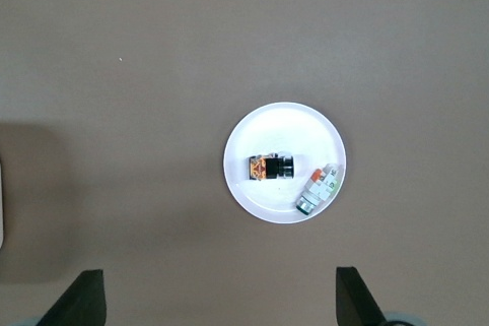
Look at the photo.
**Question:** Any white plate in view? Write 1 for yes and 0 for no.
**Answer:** 1

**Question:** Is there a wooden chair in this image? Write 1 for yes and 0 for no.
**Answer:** 0

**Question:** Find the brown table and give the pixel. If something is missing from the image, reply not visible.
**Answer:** x=123, y=9

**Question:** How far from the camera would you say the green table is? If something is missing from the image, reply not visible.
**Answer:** not visible

